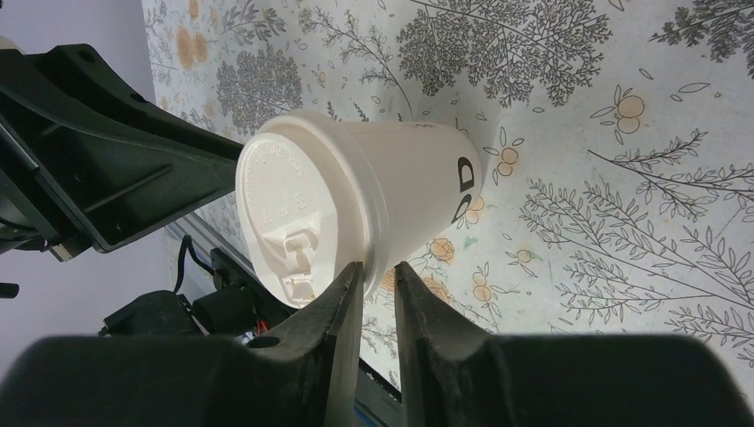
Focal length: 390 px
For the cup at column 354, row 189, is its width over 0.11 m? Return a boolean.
False
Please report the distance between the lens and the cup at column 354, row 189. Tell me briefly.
The cup at column 354, row 189 has a depth from the camera of 0.140 m.
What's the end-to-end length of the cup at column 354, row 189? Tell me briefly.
The estimated length of the cup at column 354, row 189 is 0.132 m.
